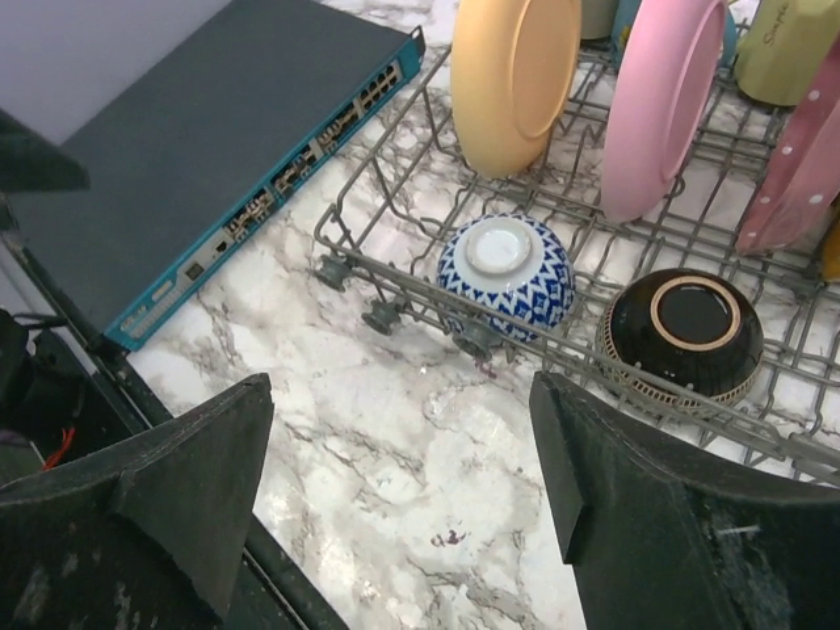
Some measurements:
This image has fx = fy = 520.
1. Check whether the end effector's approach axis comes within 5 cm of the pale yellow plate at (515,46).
No
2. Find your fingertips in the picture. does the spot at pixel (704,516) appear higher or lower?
In the picture, the spot at pixel (704,516) appears lower than the fingertips.
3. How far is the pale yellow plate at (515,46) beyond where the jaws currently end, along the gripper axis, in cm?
30.7 cm forward.
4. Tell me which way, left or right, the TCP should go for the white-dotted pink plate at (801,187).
My answer: right.
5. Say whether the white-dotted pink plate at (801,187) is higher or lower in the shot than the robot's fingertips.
The white-dotted pink plate at (801,187) is higher in the shot.
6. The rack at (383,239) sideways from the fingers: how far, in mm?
Best guess: 32 mm to the left.
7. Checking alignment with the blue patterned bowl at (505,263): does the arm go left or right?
Should be right.
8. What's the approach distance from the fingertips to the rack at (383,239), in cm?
Roughly 30.2 cm ahead of the tips.
